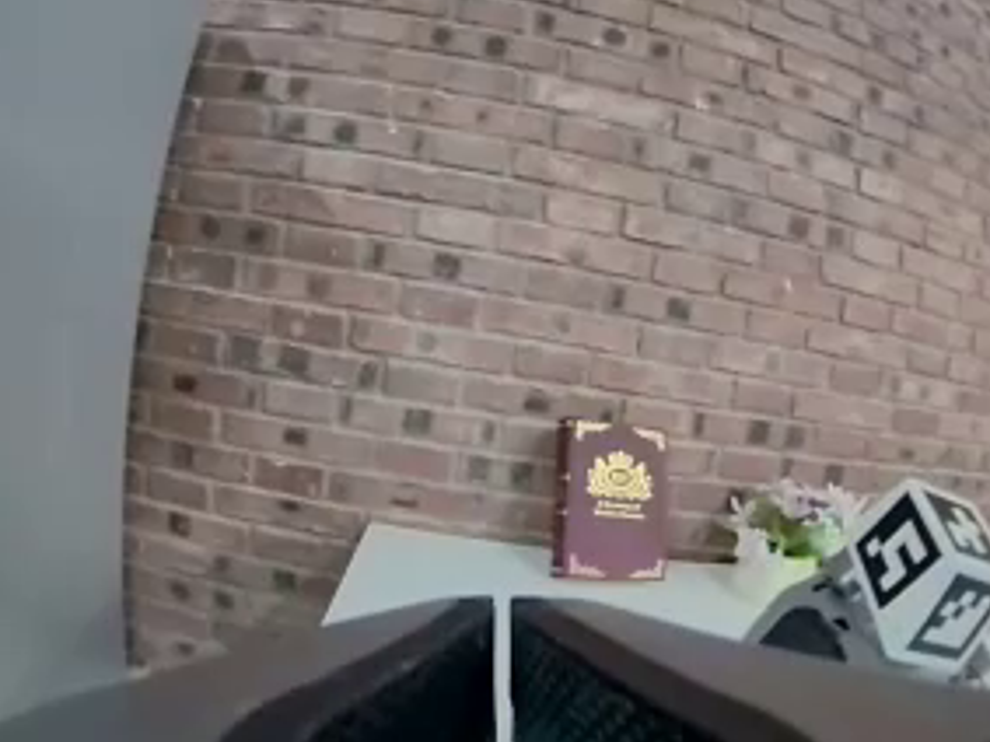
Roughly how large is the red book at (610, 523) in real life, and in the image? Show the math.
Real span ≈ 21.5 cm
Endpoints: (610, 425), (610, 579)
Span in pixels = 579 - 425 = 154 px
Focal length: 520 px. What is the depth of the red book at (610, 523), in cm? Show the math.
Distance from the camera = focal length × real span / span in pixels = 520 × 21.5 / 154 = 72.6 cm
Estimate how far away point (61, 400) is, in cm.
51.7
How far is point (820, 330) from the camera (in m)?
0.813
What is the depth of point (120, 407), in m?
0.651
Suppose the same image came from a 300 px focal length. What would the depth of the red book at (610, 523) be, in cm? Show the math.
Distance from the camera = focal length × real span / span in pixels = 300 × 21.5 / 154 = 41.9 cm
